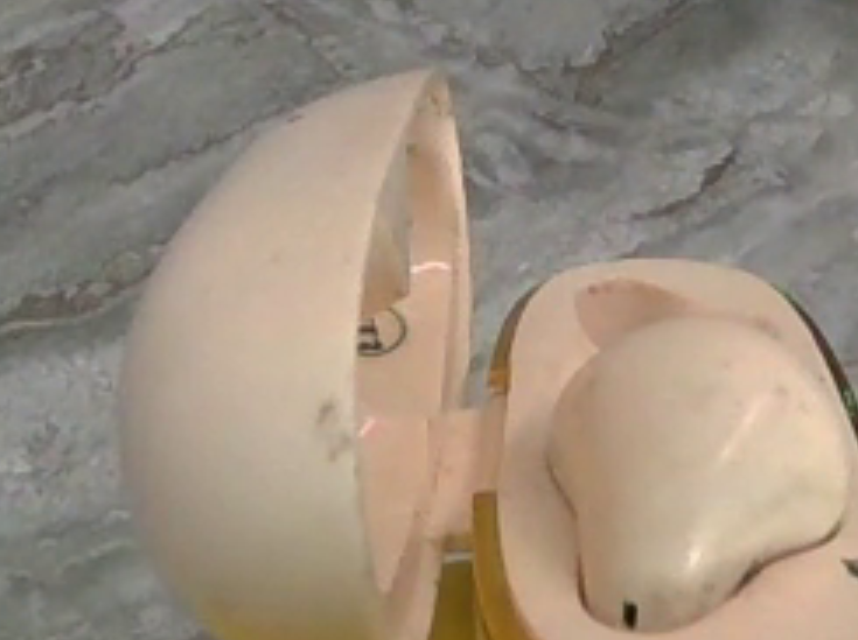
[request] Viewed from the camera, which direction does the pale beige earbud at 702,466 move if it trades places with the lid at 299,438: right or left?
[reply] left
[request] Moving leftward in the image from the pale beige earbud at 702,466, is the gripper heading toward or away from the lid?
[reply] toward
